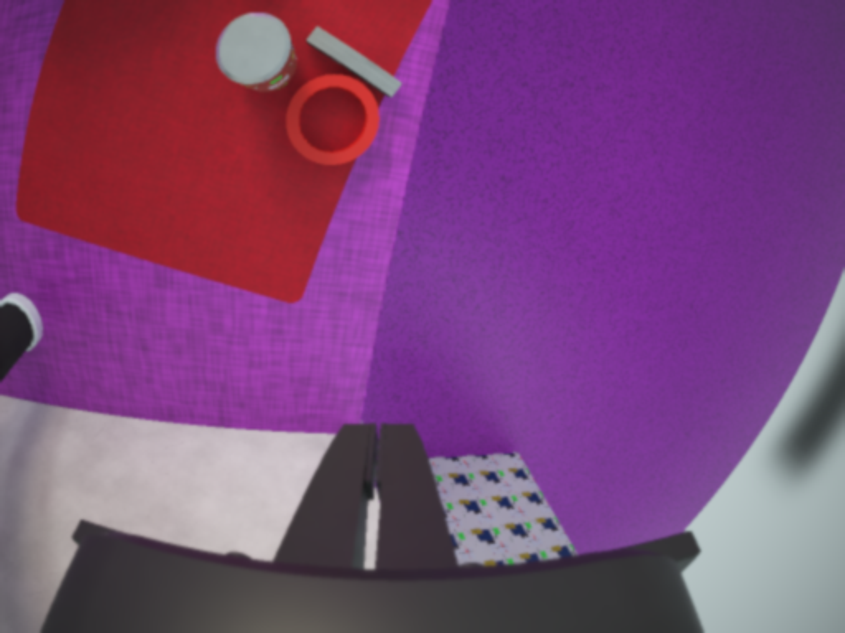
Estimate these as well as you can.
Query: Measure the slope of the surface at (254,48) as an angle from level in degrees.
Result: 0
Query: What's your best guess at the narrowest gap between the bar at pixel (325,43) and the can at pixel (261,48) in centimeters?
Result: 1.6
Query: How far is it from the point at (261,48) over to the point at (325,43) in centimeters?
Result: 11.6
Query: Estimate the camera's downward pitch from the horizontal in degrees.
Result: 58
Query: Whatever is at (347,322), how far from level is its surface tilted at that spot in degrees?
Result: 0
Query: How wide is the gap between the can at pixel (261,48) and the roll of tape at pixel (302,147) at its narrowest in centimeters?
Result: 1.8
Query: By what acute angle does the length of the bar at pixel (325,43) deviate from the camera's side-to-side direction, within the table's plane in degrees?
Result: 37
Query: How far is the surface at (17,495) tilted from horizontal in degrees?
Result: 90
